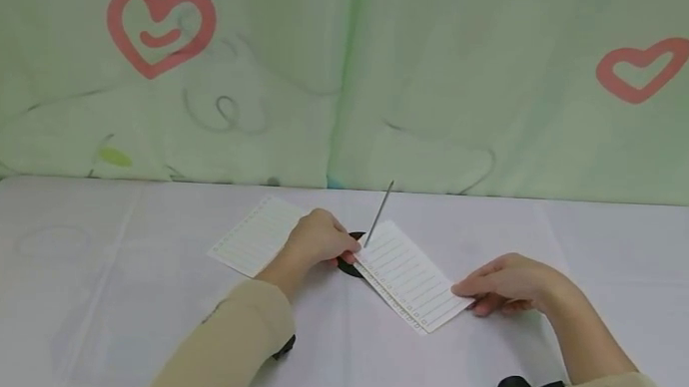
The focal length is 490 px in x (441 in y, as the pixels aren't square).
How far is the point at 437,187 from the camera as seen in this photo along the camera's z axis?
27.04 inches

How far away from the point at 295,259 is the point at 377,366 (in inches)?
5.73

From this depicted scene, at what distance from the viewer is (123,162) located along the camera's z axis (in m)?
0.612

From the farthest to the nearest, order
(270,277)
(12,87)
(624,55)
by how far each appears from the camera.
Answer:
(624,55)
(12,87)
(270,277)

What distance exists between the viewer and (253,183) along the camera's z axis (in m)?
0.661

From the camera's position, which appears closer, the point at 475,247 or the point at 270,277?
the point at 270,277

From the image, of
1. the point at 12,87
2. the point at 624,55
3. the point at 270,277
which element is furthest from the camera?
the point at 624,55

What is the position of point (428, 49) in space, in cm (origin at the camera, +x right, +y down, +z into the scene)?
(8.6, -16.8, 54.3)

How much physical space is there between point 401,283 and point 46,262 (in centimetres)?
41.1

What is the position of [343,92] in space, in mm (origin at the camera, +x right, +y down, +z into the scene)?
(-3, -128, 572)

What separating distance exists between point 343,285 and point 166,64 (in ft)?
1.131

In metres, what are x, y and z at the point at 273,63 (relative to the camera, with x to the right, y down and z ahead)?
(-0.081, -0.163, 0.552)

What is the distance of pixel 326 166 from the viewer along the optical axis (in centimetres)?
64.7

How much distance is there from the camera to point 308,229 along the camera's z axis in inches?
20.13

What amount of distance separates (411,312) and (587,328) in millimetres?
160

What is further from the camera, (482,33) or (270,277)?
(482,33)

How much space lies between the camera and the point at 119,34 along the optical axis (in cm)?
47.7

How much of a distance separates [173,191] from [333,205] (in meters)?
0.218

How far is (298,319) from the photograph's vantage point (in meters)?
0.511

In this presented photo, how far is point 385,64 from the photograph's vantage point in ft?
1.807

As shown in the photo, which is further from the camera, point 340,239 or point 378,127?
point 378,127

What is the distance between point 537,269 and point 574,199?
0.845 feet

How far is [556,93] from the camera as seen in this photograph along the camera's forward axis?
0.597 metres
